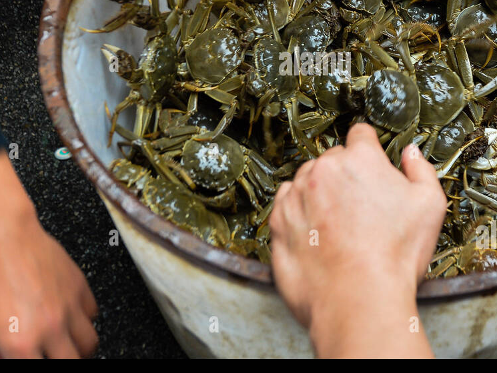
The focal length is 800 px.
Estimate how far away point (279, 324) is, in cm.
55.0
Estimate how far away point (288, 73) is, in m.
0.70
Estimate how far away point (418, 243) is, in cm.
50.6
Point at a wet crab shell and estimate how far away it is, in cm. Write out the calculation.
Location: (185, 211)
Edges: (146, 184), (230, 239)
Size in the image = √((230 - 146)² + (239 - 184)²) = 100 px
True size ≈ 8.0 cm
Distance from the camera = focal length · true size / size in the image = 800 · 8.0 / 100 = 64.0 cm
